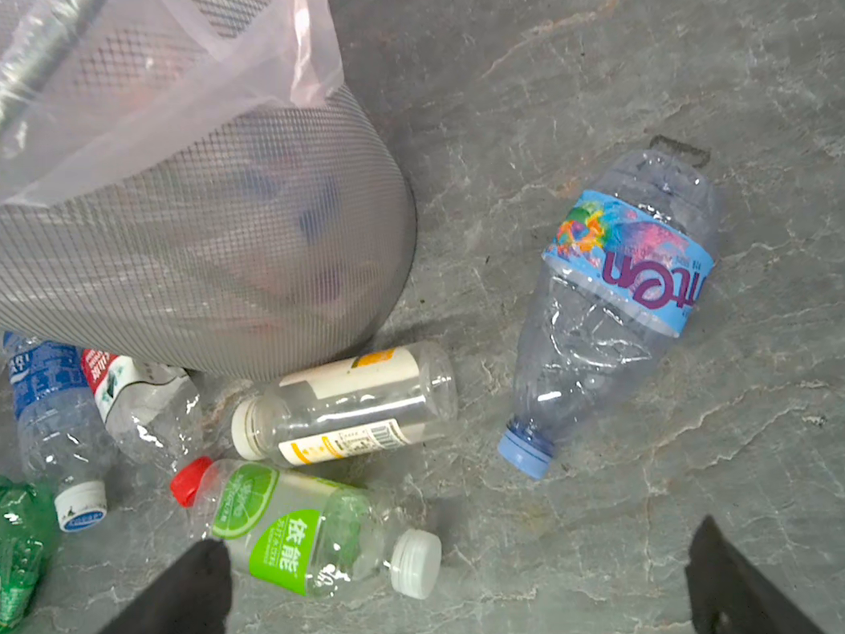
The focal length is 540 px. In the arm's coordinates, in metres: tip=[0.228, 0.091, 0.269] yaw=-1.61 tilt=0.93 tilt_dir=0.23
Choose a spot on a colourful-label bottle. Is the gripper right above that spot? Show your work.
Colourful-label bottle: pixel (619, 296)
Spot straight below the gripper: (600, 533)
Offset right in the picture: about 0.028 m
Offset up in the picture: about 0.118 m
Picture right, in the arm's axes = (cos(yaw), sin(yaw)) = (cos(-1.61), sin(-1.61)) = (-0.039, -0.999)
Picture up, in the arm's axes = (-sin(yaw), cos(yaw)) = (0.999, -0.039)
Move = offset right * picture right + offset up * picture up = 0.028 * (-0.039, -0.999) + 0.118 * (0.999, -0.039) = (0.117, -0.033) m
Target = tip + move = (0.228, 0.091) + (0.117, -0.033) = (0.345, 0.058) m
Distance to move = sqrt(0.117^2 + (-0.033)^2) = 0.122 m
Lined up (within 0.02 m)? 0.122 >= 0.02, so no
